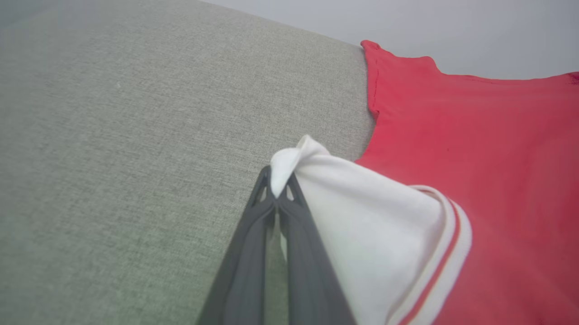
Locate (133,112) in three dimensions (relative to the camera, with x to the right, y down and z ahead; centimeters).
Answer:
(-11.1, -3.1, 15.6)

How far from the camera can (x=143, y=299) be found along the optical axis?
0.327 feet

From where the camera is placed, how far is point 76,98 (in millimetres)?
155

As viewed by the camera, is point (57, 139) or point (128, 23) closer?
point (57, 139)

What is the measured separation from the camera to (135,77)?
0.180m

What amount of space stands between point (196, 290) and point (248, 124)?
0.367 feet

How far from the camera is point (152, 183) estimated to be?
130 mm

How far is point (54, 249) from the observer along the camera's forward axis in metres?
0.102

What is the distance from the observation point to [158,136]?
0.488 ft

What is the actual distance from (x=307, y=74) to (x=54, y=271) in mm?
235

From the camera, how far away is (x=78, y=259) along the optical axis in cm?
10.2

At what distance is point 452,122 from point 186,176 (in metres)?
0.256

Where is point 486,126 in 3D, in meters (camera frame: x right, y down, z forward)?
(0.212, -0.031, 0.228)

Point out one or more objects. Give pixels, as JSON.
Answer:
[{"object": "pale wall", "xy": [452, 27]}]

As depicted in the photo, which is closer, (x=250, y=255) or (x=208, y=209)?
(x=250, y=255)

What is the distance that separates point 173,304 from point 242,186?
68 millimetres

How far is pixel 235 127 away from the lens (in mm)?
166

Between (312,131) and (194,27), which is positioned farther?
(194,27)
